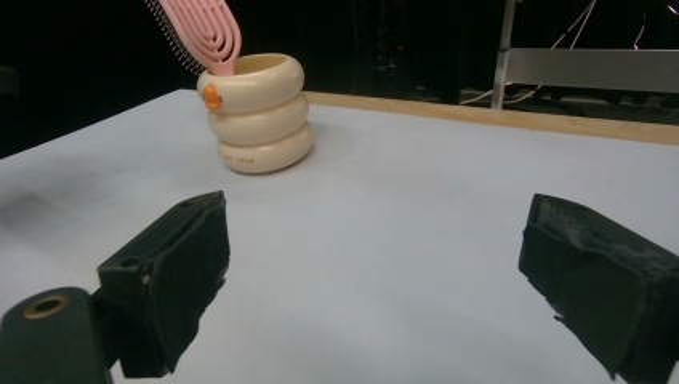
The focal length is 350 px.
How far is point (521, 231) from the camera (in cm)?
24.5
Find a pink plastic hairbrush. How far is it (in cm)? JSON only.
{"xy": [196, 21], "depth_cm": 30.8}
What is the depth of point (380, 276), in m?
0.23
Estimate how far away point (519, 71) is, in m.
1.51
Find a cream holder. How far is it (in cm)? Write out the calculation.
Location: (255, 100)
Edges: (210, 129), (305, 99)
Apparent size = sqrt((305 - 210)^2 + (129 - 99)^2) = 100 px
True size: about 9.5 cm
Depth = focal length * true size / apparent size = 350 * 9.5 / 100 = 33.2 cm
